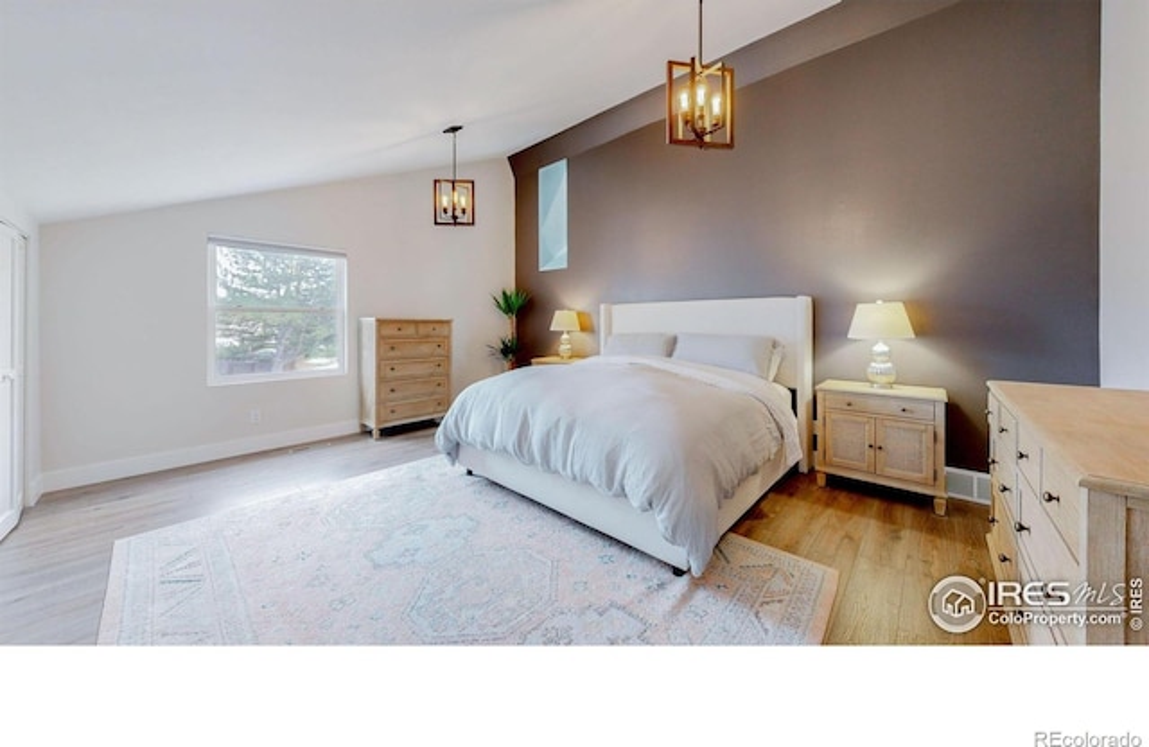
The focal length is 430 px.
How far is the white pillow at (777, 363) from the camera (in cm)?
323.0
